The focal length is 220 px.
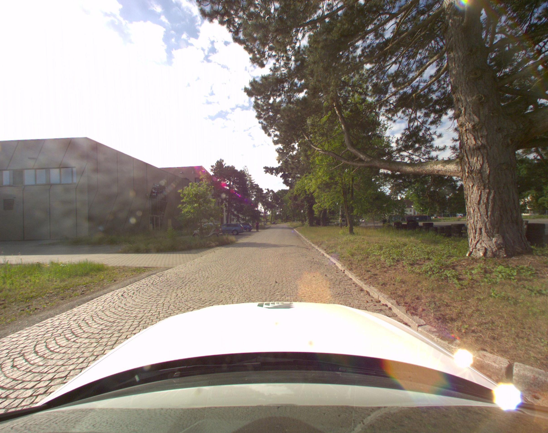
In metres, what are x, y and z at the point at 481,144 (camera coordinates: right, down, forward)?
(4.77, -1.63, 5.09)

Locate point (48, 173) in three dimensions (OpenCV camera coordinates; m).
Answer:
(-22.52, -4.21, 21.67)

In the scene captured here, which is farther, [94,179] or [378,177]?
[94,179]

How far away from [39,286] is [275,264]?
639cm

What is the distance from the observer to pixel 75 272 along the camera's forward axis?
6979 mm

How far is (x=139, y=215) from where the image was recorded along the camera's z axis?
2896 cm

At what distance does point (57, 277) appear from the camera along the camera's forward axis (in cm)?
648

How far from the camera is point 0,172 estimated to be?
72.0 ft

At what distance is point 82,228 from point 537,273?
29146 millimetres

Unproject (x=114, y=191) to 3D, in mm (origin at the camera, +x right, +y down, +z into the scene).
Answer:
(-18194, -2771, 24846)

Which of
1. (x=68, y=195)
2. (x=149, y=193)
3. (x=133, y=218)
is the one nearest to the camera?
(x=68, y=195)

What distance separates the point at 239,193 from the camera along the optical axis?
183 feet

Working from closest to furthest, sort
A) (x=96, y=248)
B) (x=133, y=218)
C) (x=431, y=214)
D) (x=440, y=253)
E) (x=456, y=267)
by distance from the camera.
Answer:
(x=456, y=267) → (x=440, y=253) → (x=431, y=214) → (x=96, y=248) → (x=133, y=218)

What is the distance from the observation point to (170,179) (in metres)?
37.2

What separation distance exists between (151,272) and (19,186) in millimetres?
26537

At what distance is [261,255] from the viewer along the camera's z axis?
9.65m

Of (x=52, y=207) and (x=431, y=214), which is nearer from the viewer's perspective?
(x=431, y=214)

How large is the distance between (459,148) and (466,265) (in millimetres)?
2855

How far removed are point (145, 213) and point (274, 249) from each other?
25.8 m

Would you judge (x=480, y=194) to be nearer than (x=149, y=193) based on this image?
Yes

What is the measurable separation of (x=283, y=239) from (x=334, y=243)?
7056 mm

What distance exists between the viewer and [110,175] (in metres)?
24.3

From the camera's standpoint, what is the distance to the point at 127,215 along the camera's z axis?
87.5ft
